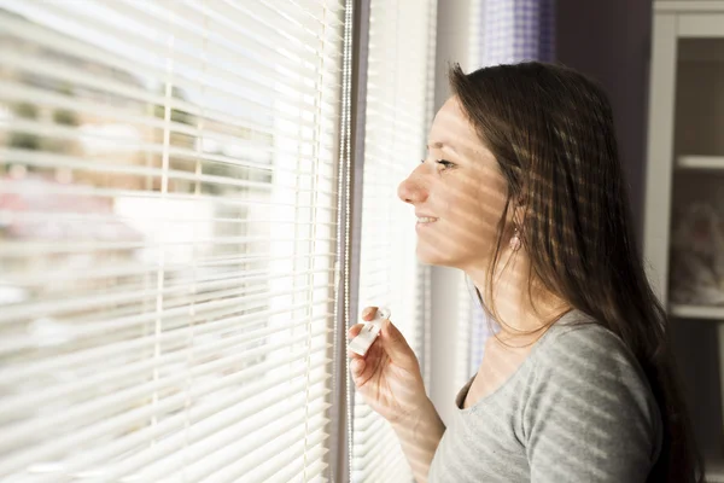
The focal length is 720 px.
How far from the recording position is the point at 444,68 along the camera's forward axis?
71.2 inches

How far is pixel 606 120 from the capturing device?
1.08 m

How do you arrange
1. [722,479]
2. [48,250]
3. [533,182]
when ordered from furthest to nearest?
1. [722,479]
2. [533,182]
3. [48,250]

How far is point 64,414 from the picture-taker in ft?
2.09

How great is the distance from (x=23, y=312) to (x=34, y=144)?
740mm

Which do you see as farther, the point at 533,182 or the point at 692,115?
the point at 692,115

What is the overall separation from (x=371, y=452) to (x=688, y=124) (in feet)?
4.84

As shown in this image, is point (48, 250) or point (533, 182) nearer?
point (48, 250)

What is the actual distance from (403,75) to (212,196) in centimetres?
85

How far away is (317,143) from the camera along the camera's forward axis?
113 centimetres

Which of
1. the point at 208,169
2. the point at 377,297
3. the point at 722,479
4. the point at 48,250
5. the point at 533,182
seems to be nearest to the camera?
the point at 48,250

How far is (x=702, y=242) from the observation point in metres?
2.17

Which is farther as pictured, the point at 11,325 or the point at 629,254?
the point at 629,254

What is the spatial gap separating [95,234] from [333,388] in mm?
465

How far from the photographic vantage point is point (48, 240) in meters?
0.61

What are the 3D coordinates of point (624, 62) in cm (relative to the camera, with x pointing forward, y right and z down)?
(271, 99, -67)

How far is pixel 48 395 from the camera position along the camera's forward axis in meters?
0.60

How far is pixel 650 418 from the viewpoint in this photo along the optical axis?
2.92 feet

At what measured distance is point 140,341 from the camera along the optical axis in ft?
2.37

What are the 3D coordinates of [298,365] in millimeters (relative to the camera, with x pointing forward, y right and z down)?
(1176, -104, 202)

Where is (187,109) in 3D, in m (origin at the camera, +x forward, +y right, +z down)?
(0.80, -0.19, -0.15)

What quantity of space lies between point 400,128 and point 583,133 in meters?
0.58

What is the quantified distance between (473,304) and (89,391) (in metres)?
1.32
